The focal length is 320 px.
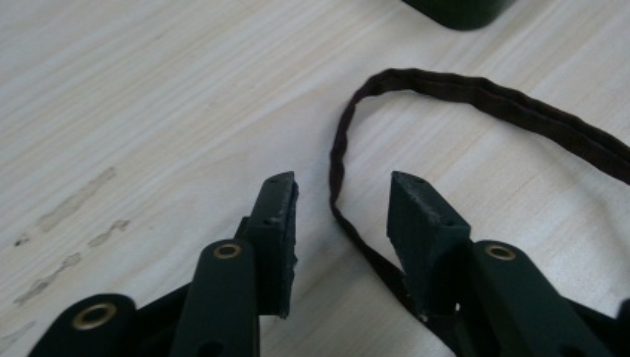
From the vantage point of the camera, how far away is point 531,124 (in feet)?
0.443

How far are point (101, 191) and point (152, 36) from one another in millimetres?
90

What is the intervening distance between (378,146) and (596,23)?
12.3cm

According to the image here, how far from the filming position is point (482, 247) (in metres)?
0.070

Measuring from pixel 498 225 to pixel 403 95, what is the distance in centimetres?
6.8

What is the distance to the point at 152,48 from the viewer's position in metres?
0.172

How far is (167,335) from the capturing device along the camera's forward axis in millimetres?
62

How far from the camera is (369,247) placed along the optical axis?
0.402 ft

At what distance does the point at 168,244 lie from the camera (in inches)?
5.19

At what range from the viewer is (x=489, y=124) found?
0.138 m

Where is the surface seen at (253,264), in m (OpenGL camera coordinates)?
(-0.012, -0.018, -0.067)

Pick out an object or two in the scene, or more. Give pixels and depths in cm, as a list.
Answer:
- strap (477, 92): 14.1 cm

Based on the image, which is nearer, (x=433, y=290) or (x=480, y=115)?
(x=433, y=290)

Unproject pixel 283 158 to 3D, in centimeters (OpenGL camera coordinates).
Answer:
(-1.3, 0.9, -14.1)

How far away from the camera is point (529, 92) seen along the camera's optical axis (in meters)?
0.142

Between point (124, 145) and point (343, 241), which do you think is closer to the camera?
point (343, 241)

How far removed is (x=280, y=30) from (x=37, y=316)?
0.166m

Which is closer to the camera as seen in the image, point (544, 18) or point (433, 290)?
point (433, 290)
